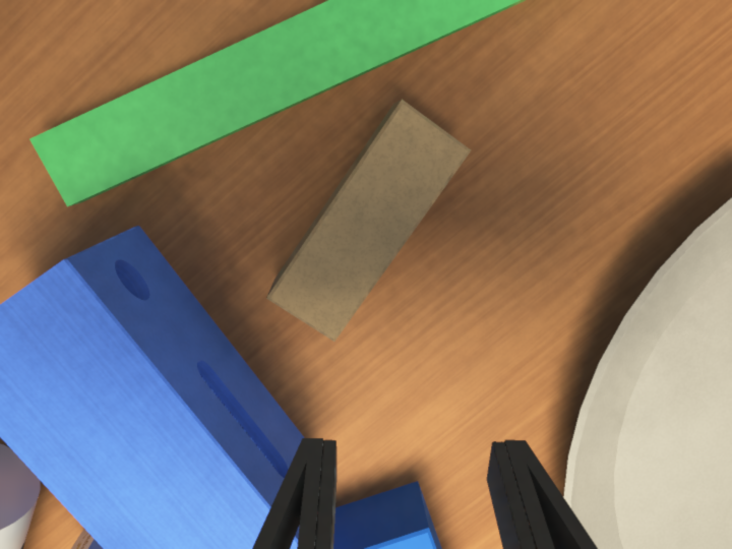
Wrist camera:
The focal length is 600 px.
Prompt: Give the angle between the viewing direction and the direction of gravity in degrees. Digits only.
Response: 13

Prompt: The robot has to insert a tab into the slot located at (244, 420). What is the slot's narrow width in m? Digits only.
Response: 0.01

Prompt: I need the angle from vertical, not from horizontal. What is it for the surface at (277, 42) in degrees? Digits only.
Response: 90

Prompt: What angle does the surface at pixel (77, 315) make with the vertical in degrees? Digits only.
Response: 90

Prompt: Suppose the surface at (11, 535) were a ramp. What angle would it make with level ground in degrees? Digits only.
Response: 74

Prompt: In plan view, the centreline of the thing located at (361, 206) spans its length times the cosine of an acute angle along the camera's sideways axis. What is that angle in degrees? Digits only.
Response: 55

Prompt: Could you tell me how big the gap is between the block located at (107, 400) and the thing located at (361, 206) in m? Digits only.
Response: 0.02

